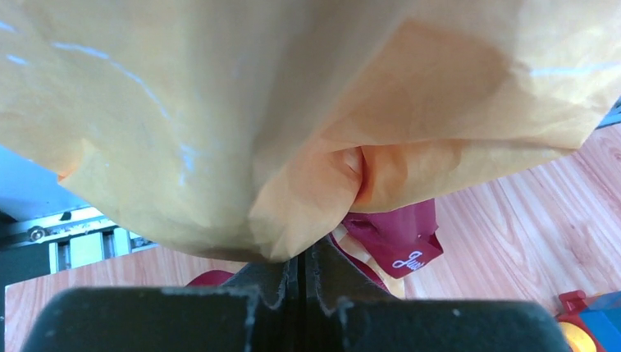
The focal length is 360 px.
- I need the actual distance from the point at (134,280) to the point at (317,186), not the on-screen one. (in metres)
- 0.196 metres
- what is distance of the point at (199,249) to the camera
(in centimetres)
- 8.9 centimetres
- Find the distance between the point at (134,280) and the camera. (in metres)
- 0.234 metres
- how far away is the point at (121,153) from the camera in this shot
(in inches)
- 3.1 inches
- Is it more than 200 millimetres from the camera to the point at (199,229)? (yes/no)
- no
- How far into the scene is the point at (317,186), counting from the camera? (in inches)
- 3.7 inches
